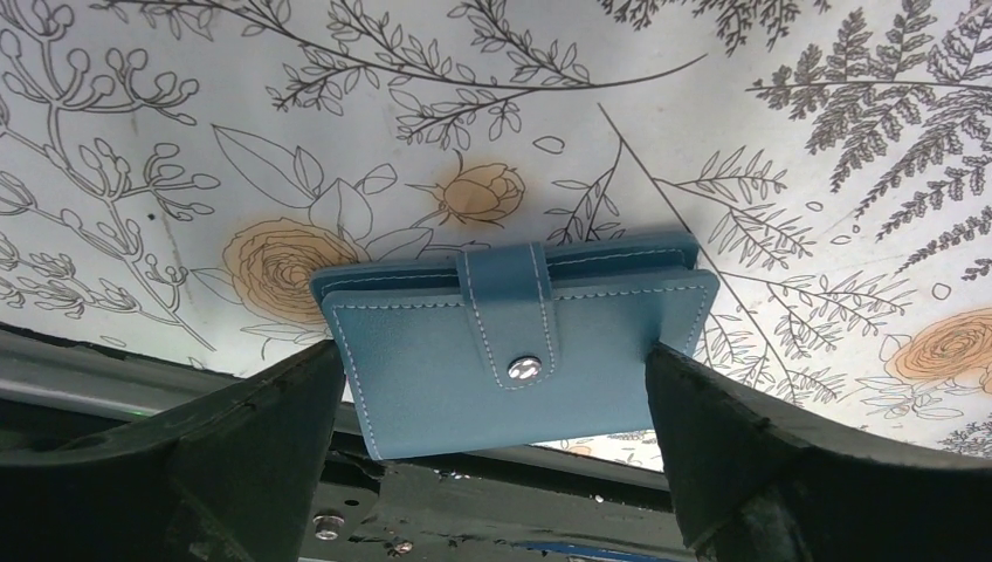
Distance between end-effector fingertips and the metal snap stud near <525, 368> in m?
0.013 m
